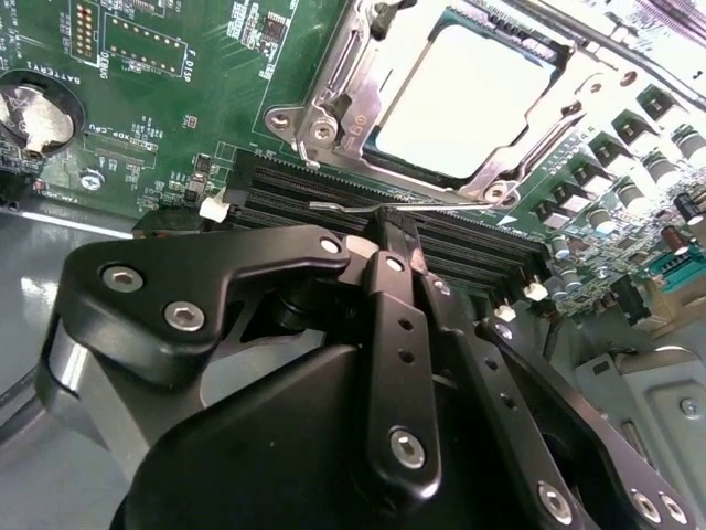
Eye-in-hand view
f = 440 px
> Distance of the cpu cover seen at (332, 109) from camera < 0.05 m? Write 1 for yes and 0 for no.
0
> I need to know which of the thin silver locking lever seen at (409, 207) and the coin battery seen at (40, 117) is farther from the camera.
That would be the thin silver locking lever.
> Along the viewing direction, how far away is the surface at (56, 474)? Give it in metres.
About 0.113 m from the camera.
